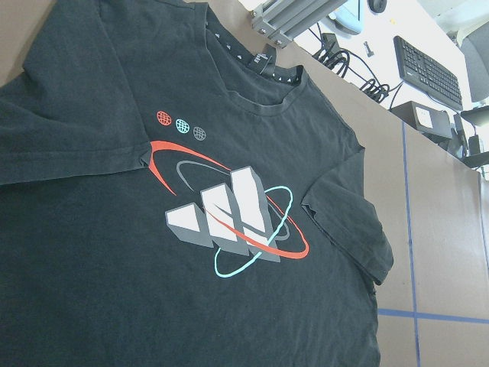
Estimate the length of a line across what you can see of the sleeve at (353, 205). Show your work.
Real span ≈ 16.2 cm
Edges: (327, 170), (391, 254)
Apparent span = sqrt((391 - 327)^2 + (254 - 170)^2) = 106 px
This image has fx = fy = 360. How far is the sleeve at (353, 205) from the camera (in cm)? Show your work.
Depth = focal length * real span / apparent span = 360 * 16.2 / 106 = 55.0 cm
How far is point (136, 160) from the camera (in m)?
0.362
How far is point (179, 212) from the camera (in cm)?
38.4
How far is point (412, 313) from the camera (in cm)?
64.0
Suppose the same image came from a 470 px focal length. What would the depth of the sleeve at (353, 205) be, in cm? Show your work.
Depth = focal length * real span / apparent span = 470 * 16.2 / 106 = 71.8 cm
